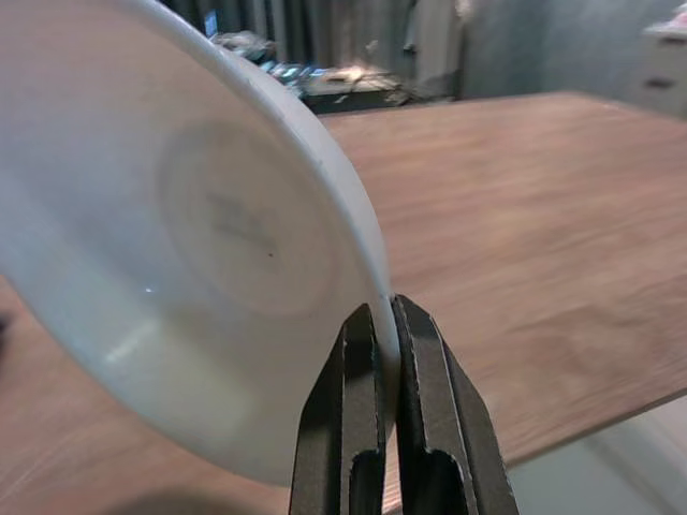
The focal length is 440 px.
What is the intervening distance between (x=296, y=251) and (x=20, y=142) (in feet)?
0.309

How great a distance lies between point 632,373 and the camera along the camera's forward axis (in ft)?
0.809

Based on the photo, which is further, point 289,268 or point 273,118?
point 289,268

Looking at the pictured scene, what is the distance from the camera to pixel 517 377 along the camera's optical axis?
0.808ft

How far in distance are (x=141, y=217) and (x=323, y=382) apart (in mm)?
118

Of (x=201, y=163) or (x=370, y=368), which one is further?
(x=201, y=163)

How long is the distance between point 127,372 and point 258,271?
0.071 m

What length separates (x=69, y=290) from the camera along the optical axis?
0.551 ft

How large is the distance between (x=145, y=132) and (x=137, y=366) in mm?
93

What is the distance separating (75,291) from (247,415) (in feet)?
0.272

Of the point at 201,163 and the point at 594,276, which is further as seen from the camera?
the point at 594,276

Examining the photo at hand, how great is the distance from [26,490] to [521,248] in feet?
1.150

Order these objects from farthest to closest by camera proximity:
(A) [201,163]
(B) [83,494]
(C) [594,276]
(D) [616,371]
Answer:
(C) [594,276], (D) [616,371], (B) [83,494], (A) [201,163]

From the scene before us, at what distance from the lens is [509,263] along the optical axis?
345 millimetres

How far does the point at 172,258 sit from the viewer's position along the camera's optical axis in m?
0.172

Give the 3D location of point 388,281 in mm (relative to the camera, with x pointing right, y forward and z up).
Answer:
(8, 83, -5)

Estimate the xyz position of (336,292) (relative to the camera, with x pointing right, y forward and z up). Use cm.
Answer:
(-0.3, 12.8, -1.1)

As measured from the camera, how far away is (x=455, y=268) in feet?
1.114

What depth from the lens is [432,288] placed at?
31.8 cm

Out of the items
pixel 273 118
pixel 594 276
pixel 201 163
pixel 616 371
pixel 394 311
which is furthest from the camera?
pixel 594 276

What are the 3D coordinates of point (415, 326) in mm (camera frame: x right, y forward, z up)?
(13, 86, -14)

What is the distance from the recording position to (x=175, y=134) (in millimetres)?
130

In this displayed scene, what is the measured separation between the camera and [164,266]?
17.4 cm
